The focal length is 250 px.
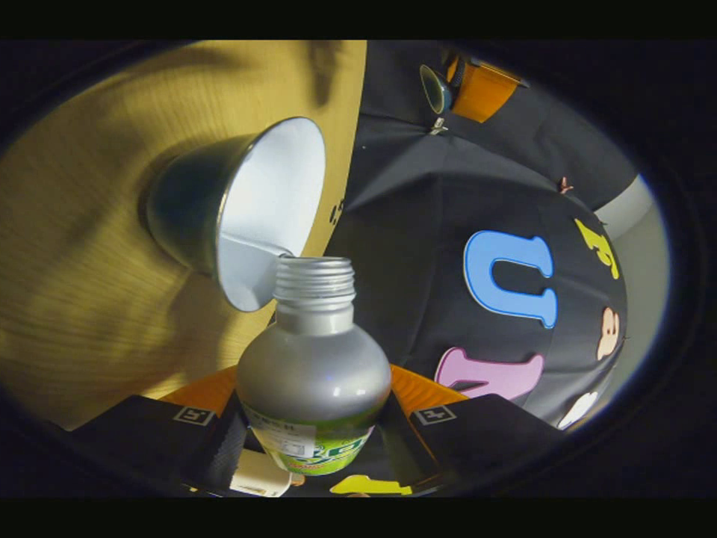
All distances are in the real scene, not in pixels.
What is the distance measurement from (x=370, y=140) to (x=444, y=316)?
1.769 feet

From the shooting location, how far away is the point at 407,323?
1.763 feet

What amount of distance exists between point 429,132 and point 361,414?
2.219ft

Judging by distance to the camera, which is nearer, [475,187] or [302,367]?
[302,367]

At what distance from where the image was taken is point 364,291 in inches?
22.46

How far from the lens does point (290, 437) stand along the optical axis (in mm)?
71

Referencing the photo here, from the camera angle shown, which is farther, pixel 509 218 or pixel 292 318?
pixel 509 218

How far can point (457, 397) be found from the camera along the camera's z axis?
8.7 centimetres

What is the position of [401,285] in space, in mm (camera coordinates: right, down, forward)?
(101, 43, 546)

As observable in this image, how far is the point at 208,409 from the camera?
0.07 m

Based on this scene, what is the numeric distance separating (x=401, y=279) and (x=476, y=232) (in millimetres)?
230

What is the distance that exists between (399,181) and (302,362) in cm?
57.2

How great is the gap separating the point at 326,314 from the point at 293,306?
0.039 ft

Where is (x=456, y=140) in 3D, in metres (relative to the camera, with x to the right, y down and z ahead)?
(0.275, -0.373, 0.501)

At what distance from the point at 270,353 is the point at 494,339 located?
56.4 centimetres

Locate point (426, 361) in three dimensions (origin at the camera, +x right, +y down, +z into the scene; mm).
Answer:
(172, 244, 516)

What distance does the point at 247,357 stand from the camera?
7.9 cm

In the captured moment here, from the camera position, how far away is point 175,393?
0.224 ft

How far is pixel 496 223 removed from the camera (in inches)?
19.69

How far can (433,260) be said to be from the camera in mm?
529
